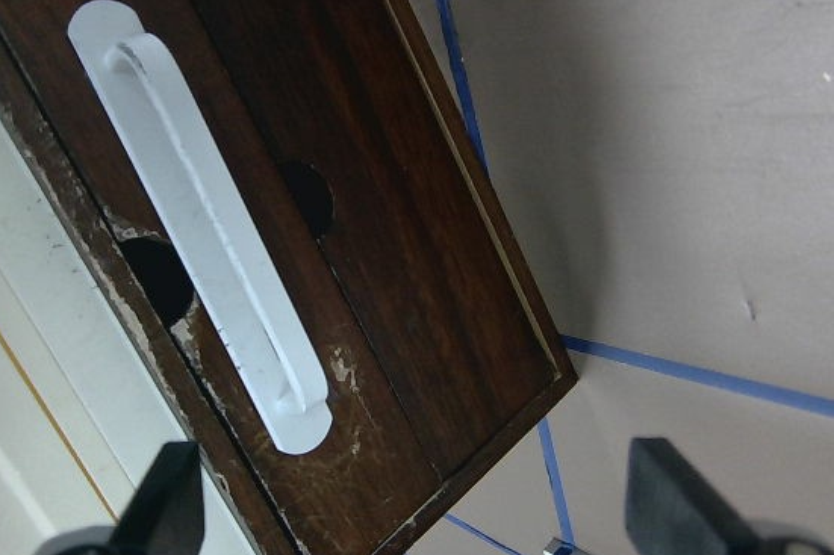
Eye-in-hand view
* **gripper-frame offset to the drawer at pixel 283,18 (metres):** left 0.052; up 0.118; forward 0.196
